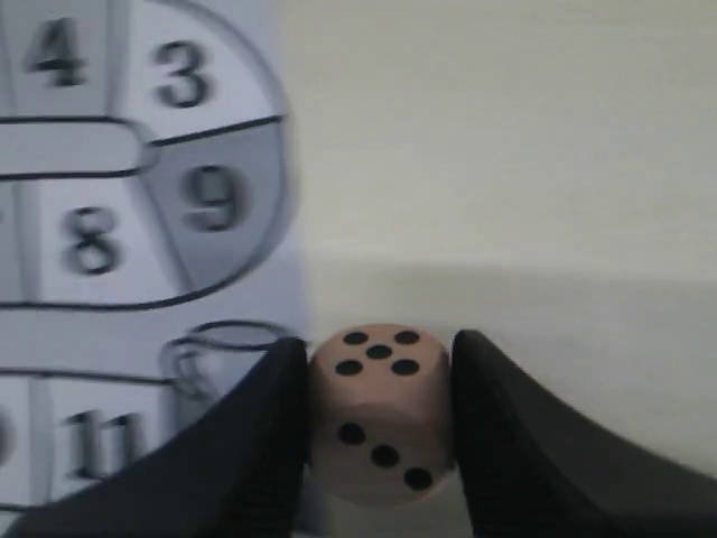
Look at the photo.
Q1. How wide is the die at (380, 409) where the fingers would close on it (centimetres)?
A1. 2.8cm

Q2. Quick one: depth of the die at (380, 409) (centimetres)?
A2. 10.6cm

